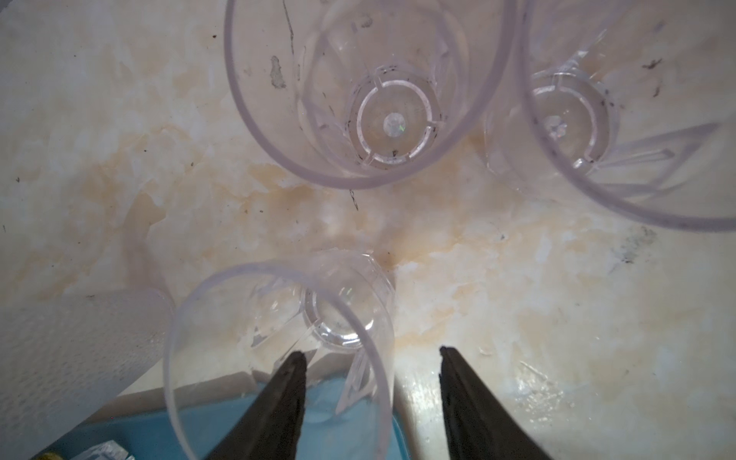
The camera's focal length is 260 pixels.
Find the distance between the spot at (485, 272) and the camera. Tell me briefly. The spot at (485, 272) has a depth from the camera of 15.6 centimeters.
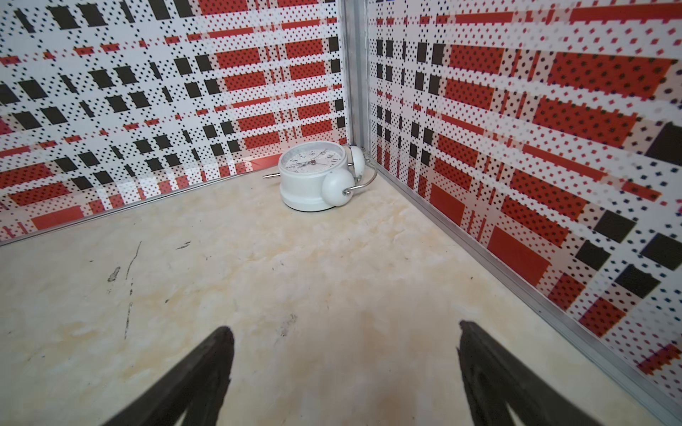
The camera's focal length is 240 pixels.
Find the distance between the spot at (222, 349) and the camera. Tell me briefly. The spot at (222, 349) has a depth from the camera of 8.9 centimeters.
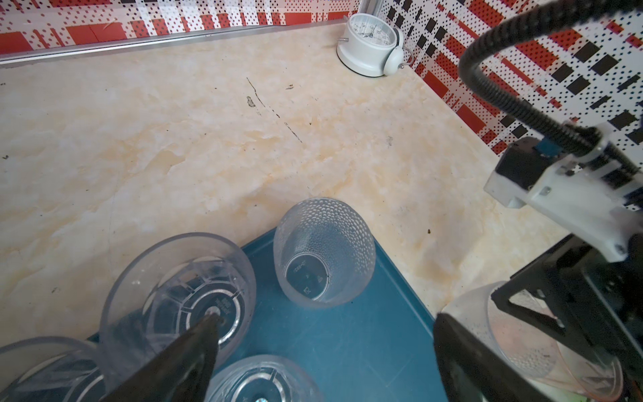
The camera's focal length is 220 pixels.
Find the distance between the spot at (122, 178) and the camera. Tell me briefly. The spot at (122, 178) has a depth from the camera of 25.3 centimeters.
